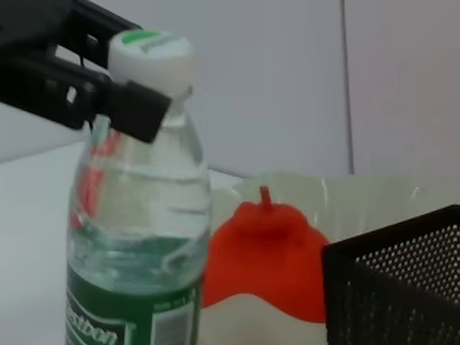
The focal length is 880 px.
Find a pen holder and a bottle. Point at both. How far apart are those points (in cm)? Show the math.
Pen holder: at (443, 298), depth ≈ 28.9 cm
Bottle: at (140, 196), depth ≈ 36.0 cm
Difference across the image ≈ 10.0 cm
Depth difference = 36.0 - 28.9 = 7.1 cm
Distance = √(difference across the image² + depth difference²) = √(10.0² + 7.1²) = 12.3 cm
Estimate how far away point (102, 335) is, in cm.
38.4
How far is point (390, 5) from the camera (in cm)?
60.7
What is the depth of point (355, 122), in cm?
66.7
